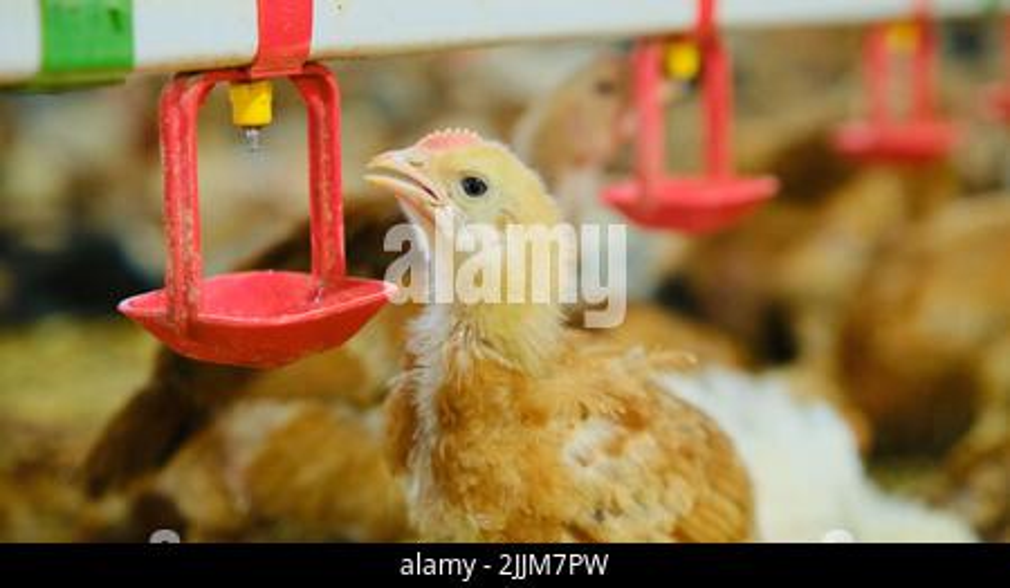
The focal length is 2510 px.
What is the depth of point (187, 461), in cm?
81.7
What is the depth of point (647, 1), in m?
0.755
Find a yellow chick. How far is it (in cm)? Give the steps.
Pixel: (535, 391)
Opposite edges: (378, 158), (638, 539)
Size in the image = √((638 − 378)² + (539 − 158)²) = 461 px
True size ≈ 13.5 cm
Depth = focal length × true size / size in the image = 2510 × 13.5 / 461 = 73.5 cm
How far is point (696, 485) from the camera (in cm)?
77.4
